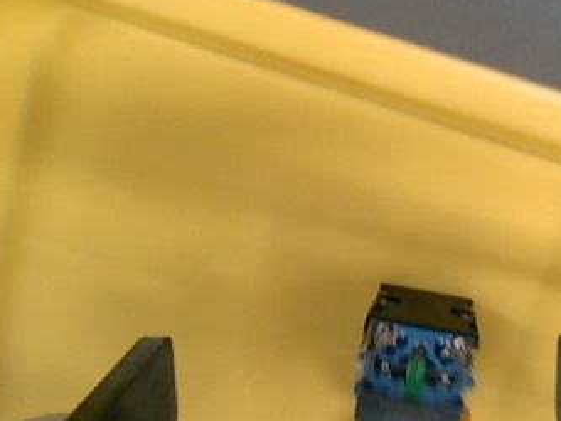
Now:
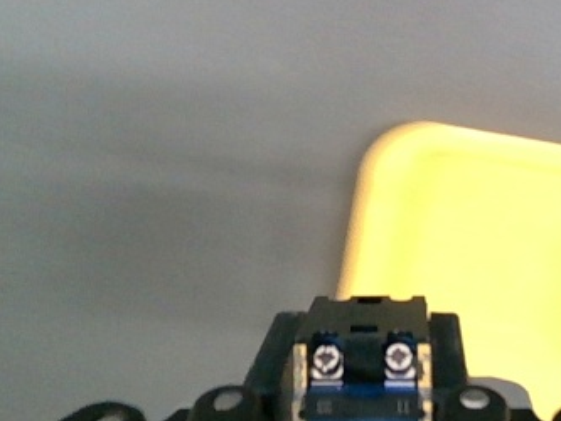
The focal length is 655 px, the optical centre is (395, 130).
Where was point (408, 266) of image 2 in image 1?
[39, 217]
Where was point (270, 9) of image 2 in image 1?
out of view
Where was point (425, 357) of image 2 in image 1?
moved
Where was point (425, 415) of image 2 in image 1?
moved
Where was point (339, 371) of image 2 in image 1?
moved
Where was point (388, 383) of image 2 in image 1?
moved
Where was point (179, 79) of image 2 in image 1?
out of view
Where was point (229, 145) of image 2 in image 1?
out of view
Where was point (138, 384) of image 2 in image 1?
out of view
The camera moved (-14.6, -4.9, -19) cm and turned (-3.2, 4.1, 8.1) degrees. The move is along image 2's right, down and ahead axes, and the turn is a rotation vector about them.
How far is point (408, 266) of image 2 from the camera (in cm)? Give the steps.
In image 1: (39, 217)
Lens distortion: small
With the camera's turn undone = (39, 217) rotated by (3.2, -4.1, -8.1) degrees = (-7, 237)
Shift in x = -7 - 408 = -415 px
Pixels from centre = -7 - 395 = -402 px
Depth = (focal length × move right - pixels from centre × move ahead) / shift = (655 × (-14.6) - (-402) × (-19)) / (-415) = (-9563 - 7638) / (-415) = -17201 / (-415) = 41.4 cm
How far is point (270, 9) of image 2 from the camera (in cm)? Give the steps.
In image 1: out of view, so can't triangulate
Estimated depth ≈ 37.7 cm
